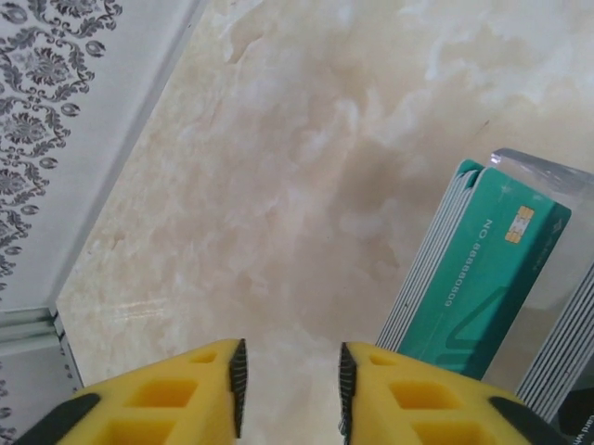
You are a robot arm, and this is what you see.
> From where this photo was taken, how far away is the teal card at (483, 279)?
4.2in
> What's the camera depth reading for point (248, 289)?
9.5in
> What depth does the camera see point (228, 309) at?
9.9in
